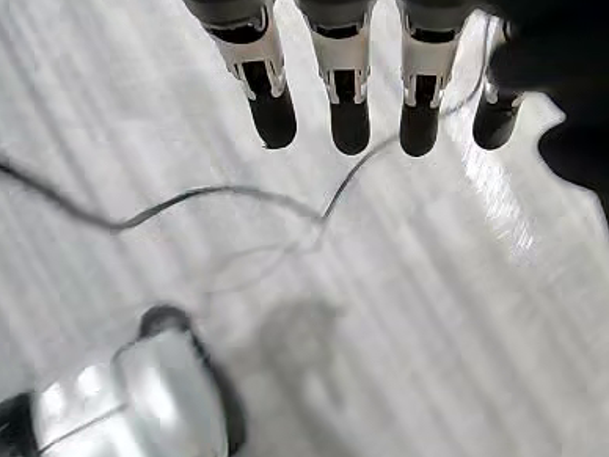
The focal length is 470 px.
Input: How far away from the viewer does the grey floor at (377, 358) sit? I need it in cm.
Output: 57.5
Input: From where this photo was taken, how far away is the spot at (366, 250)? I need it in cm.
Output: 60.8
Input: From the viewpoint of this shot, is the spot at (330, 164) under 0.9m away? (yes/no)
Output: yes
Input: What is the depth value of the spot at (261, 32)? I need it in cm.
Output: 11.8
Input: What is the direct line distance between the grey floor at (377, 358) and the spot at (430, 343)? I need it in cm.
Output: 7.6
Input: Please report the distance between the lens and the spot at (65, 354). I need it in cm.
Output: 52.2
